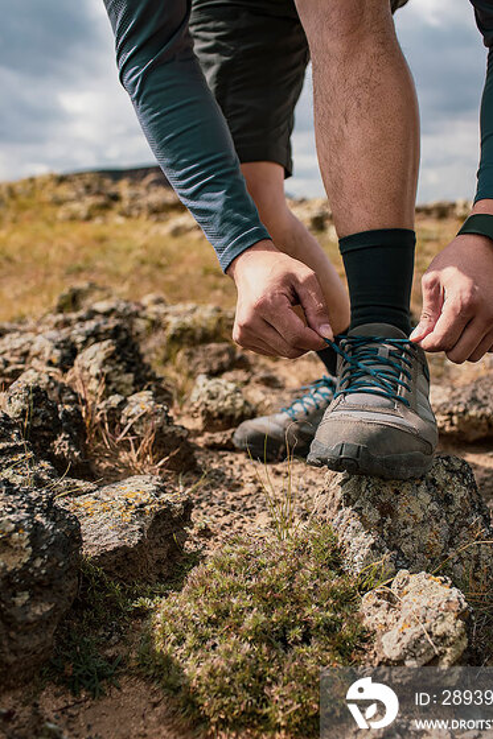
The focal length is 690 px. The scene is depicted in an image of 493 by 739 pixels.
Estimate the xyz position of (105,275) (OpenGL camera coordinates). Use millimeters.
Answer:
(-1404, 940, -6838)

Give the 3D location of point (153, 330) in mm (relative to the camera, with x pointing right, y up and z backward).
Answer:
(-580, 245, -4319)

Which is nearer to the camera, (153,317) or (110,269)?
(153,317)

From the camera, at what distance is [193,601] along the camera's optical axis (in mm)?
1599

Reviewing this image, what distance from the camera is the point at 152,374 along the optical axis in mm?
3222

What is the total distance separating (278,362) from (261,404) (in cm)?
92

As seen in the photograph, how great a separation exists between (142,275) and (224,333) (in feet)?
8.72

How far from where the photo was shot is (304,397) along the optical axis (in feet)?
8.46

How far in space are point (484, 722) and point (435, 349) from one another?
2.51ft

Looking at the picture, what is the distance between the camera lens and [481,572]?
176 cm

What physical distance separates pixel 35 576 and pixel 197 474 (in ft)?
3.79

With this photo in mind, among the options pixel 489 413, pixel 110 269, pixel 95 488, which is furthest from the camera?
pixel 110 269

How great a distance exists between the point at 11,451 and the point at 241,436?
37.9 inches

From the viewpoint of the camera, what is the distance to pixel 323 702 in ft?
4.50

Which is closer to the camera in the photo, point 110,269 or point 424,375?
point 424,375

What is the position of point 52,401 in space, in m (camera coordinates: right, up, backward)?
(-0.68, -0.11, -2.42)

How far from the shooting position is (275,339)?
1609 mm

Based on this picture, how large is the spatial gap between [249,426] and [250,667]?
1.30m

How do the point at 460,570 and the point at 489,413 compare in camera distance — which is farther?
the point at 489,413

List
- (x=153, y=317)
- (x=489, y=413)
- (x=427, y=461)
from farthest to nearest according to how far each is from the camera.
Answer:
(x=153, y=317)
(x=489, y=413)
(x=427, y=461)

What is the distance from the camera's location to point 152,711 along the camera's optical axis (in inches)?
56.0

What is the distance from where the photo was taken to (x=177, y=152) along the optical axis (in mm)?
1858

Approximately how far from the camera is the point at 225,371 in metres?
3.71
